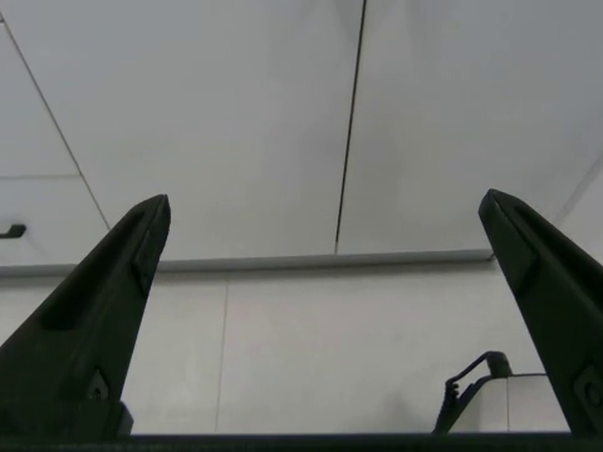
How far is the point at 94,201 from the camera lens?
62.9 centimetres

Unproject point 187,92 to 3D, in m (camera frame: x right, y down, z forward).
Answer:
(-0.137, -0.162, 0.502)

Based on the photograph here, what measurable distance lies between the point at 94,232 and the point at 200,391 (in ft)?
1.049

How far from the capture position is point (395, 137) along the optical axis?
0.571 m

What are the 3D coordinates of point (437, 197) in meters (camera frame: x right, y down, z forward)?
(0.220, -0.045, 0.664)

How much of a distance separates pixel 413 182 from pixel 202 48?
358mm

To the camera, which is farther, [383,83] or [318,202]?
[318,202]

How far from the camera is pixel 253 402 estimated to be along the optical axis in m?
0.686

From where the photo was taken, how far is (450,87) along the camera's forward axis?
519 mm

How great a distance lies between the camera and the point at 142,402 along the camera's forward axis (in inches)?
26.83

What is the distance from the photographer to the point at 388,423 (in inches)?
26.25

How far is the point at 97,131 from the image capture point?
1.764 feet

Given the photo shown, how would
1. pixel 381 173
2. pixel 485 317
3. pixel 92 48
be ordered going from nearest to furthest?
pixel 92 48
pixel 381 173
pixel 485 317

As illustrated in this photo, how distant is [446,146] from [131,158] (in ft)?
1.453

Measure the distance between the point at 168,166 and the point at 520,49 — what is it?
473 mm

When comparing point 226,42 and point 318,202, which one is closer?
point 226,42

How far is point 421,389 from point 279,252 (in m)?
0.341

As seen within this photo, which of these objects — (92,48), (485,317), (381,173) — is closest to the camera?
(92,48)

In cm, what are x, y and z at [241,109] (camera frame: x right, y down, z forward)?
(-7.5, -14.6, 52.4)

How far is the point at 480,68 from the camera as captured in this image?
0.503 meters

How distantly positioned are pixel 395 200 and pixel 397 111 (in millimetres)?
166

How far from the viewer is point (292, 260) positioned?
32.90 inches
